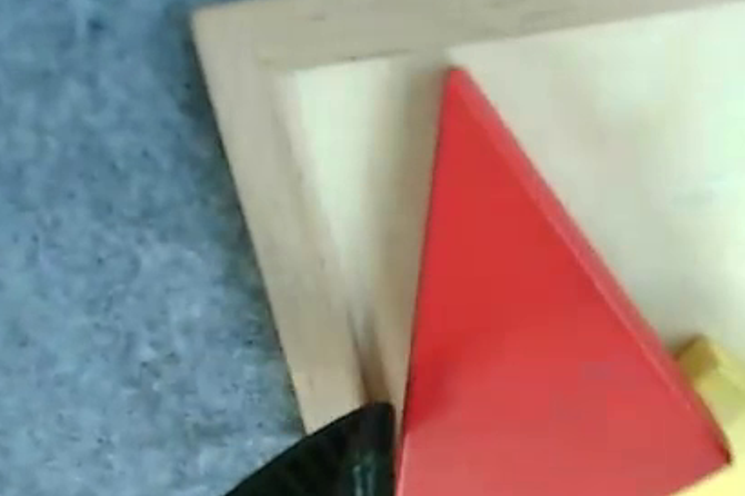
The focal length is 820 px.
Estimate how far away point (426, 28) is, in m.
0.104
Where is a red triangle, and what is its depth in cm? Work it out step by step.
Position in the image: (555, 420)
Edges: (412, 354), (690, 388)
Span in pixels = √((690 - 412)² + (388 - 354)²) = 280 px
Actual span ≈ 3.9 cm
Distance from the camera = focal length × actual span / span in pixels = 820 × 3.9 / 280 = 11.4 cm
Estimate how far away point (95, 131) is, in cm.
12.0
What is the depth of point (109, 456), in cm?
14.4
